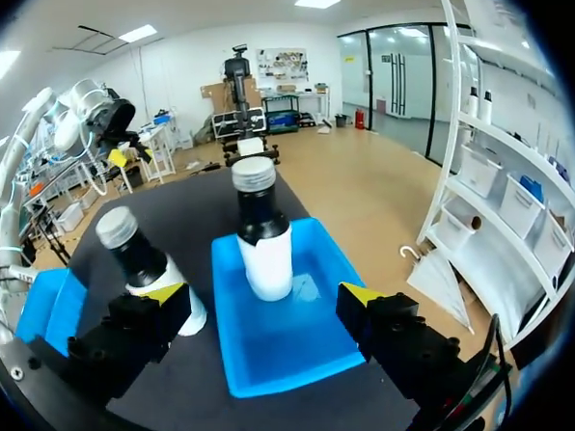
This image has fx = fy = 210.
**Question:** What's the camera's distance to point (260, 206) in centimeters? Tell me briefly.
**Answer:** Point (260, 206) lies at roughly 19.7 cm from the camera.

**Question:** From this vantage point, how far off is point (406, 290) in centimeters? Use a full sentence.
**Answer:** The distance between the camera and point (406, 290) comes out to 106.7 cm.

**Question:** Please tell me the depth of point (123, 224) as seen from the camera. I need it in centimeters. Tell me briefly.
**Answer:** The depth at point (123, 224) is 13.2 cm.

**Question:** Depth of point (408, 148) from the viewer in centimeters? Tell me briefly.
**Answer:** The z-distance from the camera to point (408, 148) is 299.3 cm.

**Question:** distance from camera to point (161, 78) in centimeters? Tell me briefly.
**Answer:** The z-distance from the camera to point (161, 78) is 273.8 cm.

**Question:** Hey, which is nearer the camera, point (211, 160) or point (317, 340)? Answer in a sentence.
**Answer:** When point (211, 160) and point (317, 340) are compared by distance to the camera, the closer is point (317, 340).

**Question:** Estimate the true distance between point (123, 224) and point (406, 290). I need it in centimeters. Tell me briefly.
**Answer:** The distance separating point (123, 224) and point (406, 290) is roughly 137.6 cm.

